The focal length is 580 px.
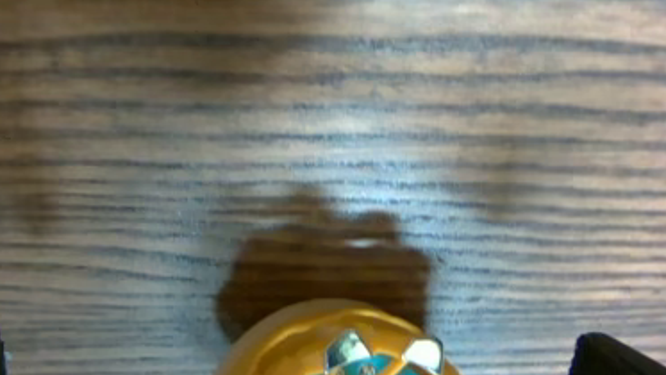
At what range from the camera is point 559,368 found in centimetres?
13.8

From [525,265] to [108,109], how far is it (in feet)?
0.28

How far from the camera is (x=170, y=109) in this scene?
0.10m

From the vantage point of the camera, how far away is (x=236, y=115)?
0.10 m

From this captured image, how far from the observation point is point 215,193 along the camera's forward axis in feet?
0.35

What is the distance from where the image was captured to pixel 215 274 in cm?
11.6

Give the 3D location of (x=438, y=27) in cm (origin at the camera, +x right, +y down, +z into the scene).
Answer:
(1.7, -2.7, 9.6)

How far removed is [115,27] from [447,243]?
74 millimetres

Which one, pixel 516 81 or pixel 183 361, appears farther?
pixel 183 361

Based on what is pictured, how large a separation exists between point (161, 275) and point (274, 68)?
0.160 ft

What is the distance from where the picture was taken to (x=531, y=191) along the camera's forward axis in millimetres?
114

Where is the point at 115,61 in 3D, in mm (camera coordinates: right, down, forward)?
(-36, -21, 93)

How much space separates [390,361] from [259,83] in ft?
0.18

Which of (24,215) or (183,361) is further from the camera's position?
(183,361)

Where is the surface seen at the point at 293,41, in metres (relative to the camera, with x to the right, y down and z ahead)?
(-0.007, -0.024, 0.094)

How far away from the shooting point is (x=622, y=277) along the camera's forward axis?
0.415 feet

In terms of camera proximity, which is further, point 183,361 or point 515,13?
point 183,361

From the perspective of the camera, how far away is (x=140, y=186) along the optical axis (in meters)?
0.10

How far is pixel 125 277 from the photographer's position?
0.12 m

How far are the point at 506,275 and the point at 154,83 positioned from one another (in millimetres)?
80

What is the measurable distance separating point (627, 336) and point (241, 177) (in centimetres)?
9.3
